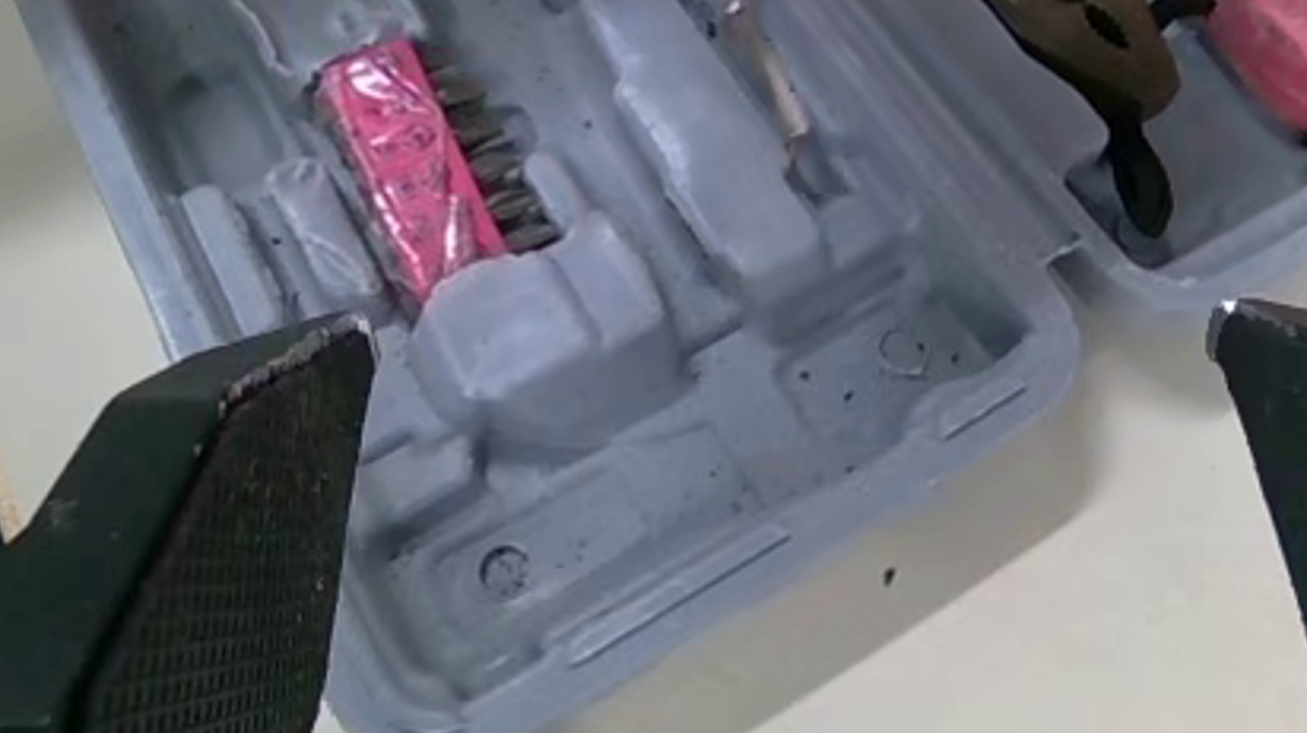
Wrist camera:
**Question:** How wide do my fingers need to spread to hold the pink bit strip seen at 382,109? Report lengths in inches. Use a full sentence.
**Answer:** To fit around the pink bit strip seen at 382,109, the fingers should spread 0.7 in.

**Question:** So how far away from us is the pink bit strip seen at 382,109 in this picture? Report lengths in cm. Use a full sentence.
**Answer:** The depth of the pink bit strip seen at 382,109 is 20.9 cm.

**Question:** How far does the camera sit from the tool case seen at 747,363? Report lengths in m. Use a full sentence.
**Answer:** The tool case seen at 747,363 has a depth from the camera of 0.201 m.

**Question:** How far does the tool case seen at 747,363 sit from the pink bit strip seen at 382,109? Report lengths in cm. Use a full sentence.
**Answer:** A straight line from the pink bit strip seen at 382,109 to the tool case seen at 747,363 would be 7.4 cm long.

